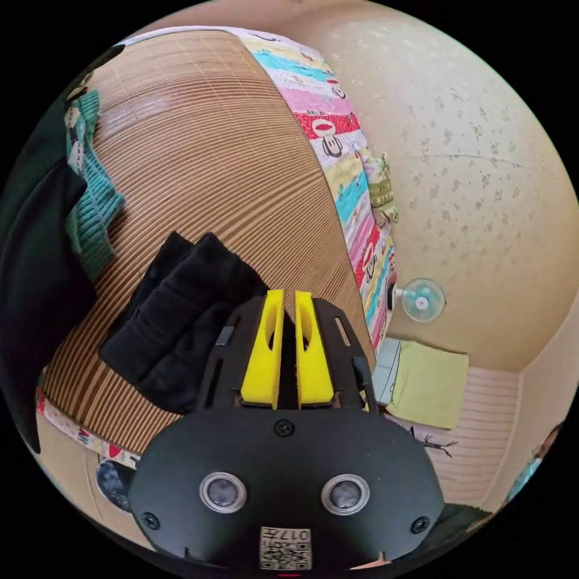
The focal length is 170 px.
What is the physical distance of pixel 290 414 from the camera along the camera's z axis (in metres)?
0.05

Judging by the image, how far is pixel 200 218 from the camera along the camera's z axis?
0.655ft

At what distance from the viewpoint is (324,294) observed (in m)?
0.47

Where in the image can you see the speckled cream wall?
(482, 180)

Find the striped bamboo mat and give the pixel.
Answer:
(211, 151)

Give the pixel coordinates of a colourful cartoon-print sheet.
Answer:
(356, 205)

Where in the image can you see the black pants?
[174,314]

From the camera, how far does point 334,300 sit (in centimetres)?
52.0

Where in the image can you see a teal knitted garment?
(91, 211)

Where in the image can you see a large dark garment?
[36,271]
